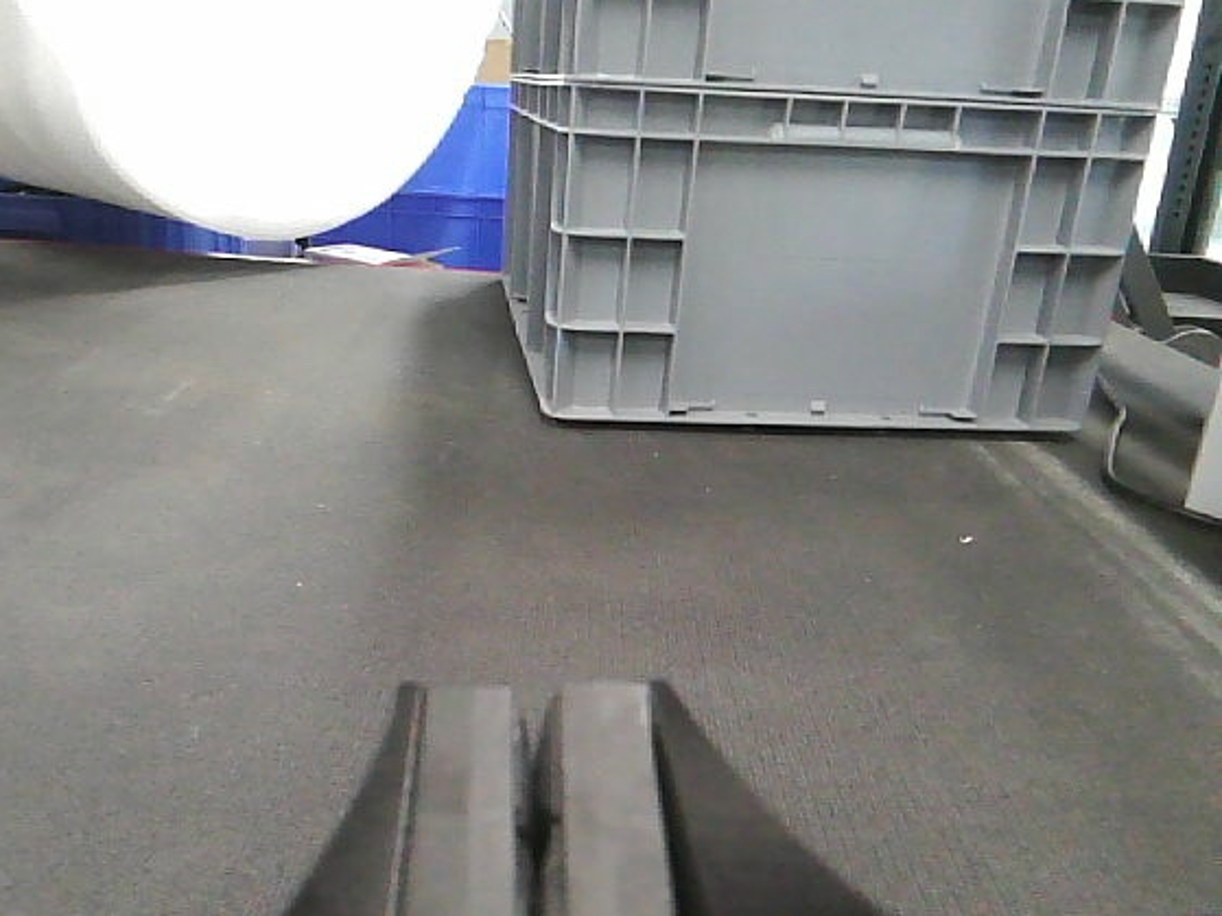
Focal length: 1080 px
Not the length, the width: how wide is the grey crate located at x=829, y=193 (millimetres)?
220 millimetres.
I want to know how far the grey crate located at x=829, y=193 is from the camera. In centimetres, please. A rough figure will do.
72 centimetres.
